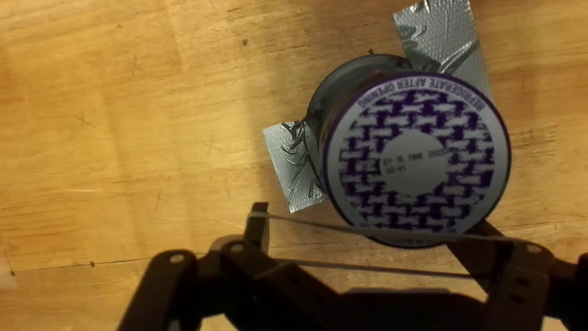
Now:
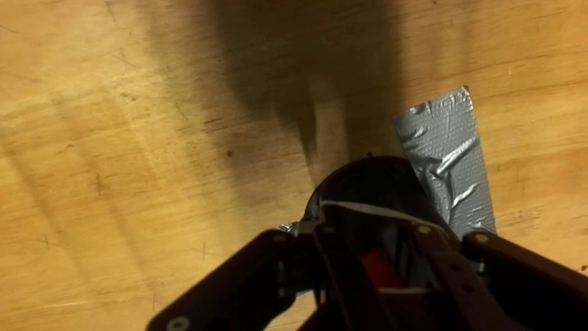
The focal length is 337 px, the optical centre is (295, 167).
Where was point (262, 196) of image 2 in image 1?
[269, 89]
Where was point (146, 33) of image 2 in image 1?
out of view
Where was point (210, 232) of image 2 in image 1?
[218, 125]
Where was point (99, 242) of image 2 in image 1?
[124, 125]
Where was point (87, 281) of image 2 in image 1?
[105, 167]
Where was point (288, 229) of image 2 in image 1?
[290, 127]
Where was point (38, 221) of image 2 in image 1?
[80, 97]
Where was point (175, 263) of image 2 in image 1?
[183, 156]
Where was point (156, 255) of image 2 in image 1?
[168, 145]
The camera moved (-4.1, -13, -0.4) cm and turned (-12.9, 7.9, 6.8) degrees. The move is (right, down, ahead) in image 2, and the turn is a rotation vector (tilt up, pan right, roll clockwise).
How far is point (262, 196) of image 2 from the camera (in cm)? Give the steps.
In image 1: (269, 89)
Lens distortion: small
Corrected for the turn = (269, 89) rotated by (12.9, -7.9, -6.8) degrees = (202, 7)
Shift in y = 7 - 196 = -189 px
Pixels from centre = 7 - 167 = -160 px
Depth = (focal length * move down - pixels from centre * move ahead) / shift = (337 * (-13) - (-160) * (-0.4)) / (-189) = (-4381 - 64) / (-189) = -4445 / (-189) = 23.5 cm
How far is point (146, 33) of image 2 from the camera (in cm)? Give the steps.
In image 1: out of view, so can't triangulate
Depth by eye ≈ 18.5 cm
